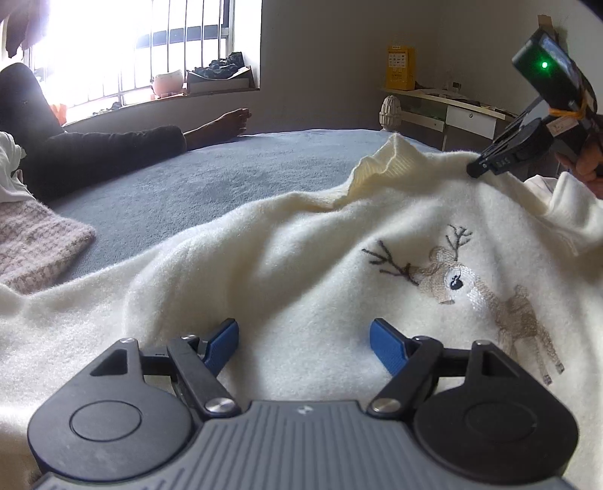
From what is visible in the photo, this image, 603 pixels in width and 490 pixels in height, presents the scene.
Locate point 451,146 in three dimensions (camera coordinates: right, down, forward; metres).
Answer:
(0.772, -0.574, 1.235)

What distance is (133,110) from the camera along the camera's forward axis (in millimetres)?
1121

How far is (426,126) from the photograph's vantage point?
1294 mm

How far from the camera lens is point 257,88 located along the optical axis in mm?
1335

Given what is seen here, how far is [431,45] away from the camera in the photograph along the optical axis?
1390 millimetres

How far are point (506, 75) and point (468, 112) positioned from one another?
1.913ft

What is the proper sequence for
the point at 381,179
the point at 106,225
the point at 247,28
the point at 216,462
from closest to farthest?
the point at 216,462, the point at 381,179, the point at 106,225, the point at 247,28

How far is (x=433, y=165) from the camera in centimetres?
22.6

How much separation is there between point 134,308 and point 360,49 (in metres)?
1.773

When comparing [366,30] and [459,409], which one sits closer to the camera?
[459,409]

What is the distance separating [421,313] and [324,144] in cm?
56.5

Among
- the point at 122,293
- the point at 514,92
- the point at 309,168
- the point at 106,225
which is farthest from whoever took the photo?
the point at 514,92

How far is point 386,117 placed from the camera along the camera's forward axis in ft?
3.134

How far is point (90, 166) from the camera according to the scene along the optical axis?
0.453 meters

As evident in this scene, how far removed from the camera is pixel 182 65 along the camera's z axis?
1.647 m

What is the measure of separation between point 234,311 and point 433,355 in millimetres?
110

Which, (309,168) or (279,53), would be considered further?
(279,53)

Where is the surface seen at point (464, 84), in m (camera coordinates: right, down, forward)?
(1.057, -1.120, 1.352)

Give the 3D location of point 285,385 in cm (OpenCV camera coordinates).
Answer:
(-0.9, 6.2, 12.3)

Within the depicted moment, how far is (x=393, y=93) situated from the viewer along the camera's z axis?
1.466 meters

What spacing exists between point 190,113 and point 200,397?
155.6cm
